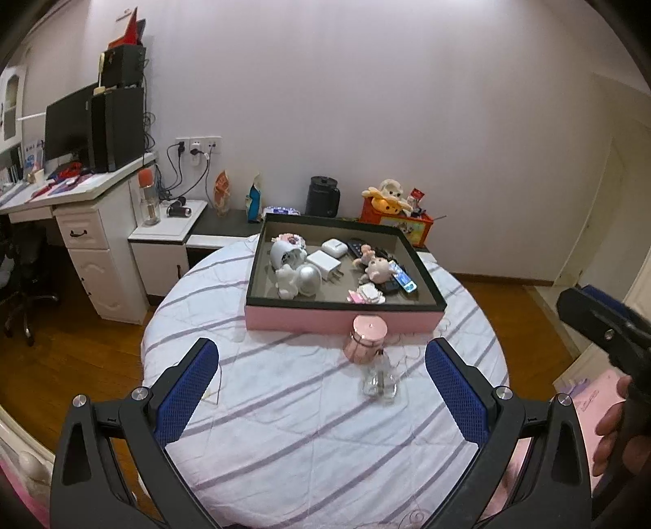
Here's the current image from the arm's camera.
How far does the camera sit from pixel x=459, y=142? Seen from the camera, pixel x=459, y=142 lies at a depth of 44.9 in.
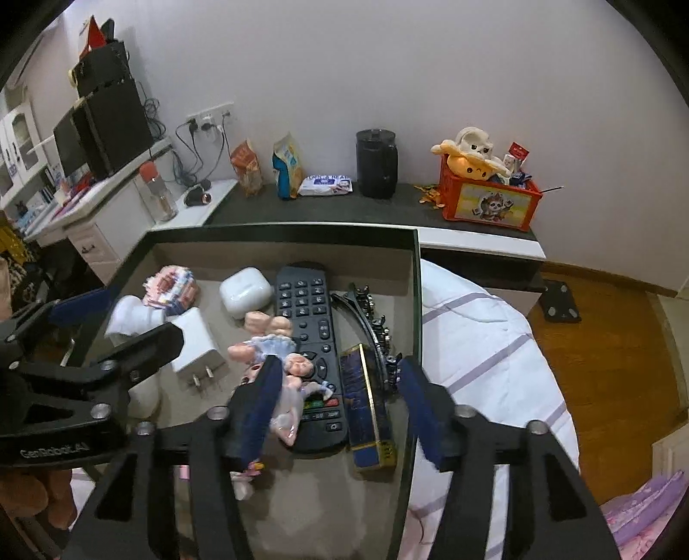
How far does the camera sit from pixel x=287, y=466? Seen from the camera, pixel x=287, y=466 lies at a depth of 5.5 in.
